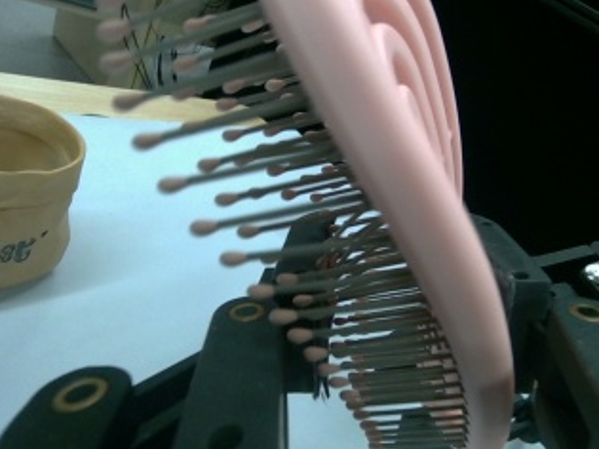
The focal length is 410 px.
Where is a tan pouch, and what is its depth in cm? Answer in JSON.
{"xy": [8, 198], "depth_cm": 17.6}
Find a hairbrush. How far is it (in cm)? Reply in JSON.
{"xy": [326, 78], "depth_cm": 5.0}
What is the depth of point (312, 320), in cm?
8.1
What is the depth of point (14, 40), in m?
1.53
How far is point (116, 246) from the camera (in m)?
0.27
